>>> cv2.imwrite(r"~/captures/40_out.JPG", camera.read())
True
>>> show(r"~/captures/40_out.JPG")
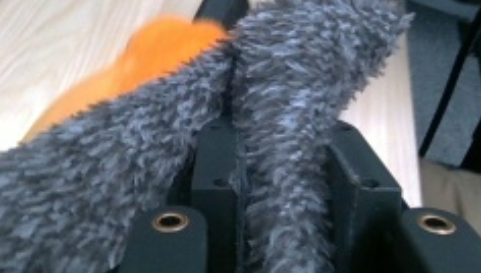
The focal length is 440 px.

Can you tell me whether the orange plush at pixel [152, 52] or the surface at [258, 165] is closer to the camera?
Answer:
The surface at [258, 165].
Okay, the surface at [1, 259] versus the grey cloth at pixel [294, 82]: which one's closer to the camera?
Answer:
The surface at [1, 259].
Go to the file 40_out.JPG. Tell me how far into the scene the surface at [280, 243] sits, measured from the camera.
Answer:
8 cm.
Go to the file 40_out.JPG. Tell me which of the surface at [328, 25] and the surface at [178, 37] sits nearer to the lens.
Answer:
The surface at [328, 25].
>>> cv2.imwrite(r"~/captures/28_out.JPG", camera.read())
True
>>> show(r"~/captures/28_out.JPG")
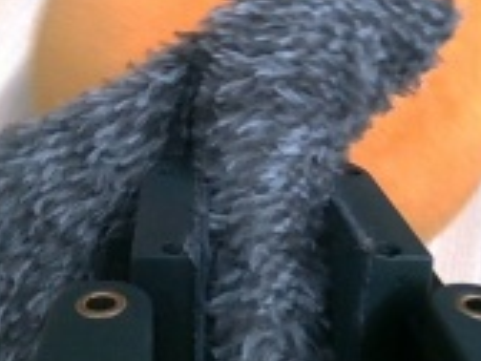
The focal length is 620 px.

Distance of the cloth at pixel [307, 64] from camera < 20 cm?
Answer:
Yes.
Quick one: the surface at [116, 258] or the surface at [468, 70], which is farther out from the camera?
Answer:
The surface at [468, 70].
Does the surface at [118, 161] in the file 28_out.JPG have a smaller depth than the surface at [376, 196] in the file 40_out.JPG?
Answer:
No.
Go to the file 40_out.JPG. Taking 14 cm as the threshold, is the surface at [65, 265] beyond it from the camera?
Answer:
No.
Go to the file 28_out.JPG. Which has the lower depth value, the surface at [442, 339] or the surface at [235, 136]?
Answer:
The surface at [442, 339].
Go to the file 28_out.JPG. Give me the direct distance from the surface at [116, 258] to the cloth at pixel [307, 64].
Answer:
4 cm.
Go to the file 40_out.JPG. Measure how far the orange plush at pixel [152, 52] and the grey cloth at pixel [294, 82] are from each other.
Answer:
5 cm.
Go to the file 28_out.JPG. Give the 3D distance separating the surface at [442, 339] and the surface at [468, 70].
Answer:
9 cm.
